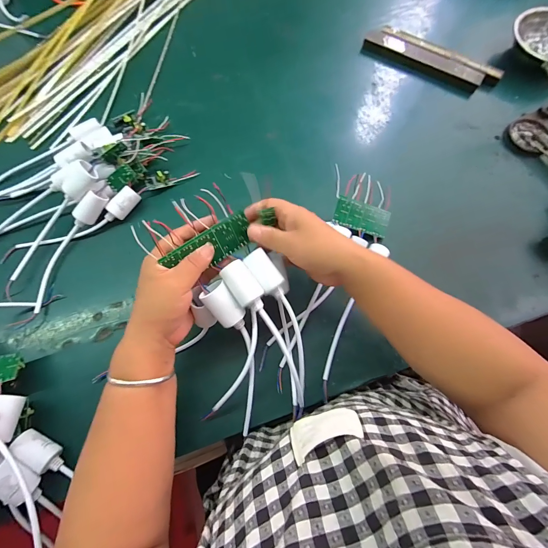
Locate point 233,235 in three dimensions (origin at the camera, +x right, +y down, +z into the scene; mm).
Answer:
(-44, -42, 320)

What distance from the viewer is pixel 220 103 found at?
0.49 meters

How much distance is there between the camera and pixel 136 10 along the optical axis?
508 millimetres

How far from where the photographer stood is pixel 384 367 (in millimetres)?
366

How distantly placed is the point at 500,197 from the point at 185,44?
570 millimetres

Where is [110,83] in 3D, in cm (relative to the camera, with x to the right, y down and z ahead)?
(-27.1, -31.6, 48.5)

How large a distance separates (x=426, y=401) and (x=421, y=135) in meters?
0.40

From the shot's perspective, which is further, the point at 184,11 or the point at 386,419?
the point at 184,11

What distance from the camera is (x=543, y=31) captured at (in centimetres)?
49.8

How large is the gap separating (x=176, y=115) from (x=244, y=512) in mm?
520

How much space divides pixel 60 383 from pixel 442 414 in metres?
0.46

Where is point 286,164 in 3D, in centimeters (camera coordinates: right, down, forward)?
(1.9, -16.8, 45.1)

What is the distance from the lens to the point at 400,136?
48.0 cm

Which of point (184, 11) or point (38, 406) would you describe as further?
point (184, 11)

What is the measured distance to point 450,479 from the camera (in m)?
0.18

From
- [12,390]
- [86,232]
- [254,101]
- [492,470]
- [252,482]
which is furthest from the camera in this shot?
[254,101]

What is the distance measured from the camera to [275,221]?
32.6 cm

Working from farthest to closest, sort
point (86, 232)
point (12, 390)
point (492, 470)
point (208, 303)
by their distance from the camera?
point (86, 232), point (12, 390), point (208, 303), point (492, 470)

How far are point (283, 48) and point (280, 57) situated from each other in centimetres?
1.9

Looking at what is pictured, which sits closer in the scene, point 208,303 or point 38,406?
point 208,303

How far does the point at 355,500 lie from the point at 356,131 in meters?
0.49

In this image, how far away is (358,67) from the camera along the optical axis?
1.682ft

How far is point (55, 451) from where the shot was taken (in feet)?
1.06
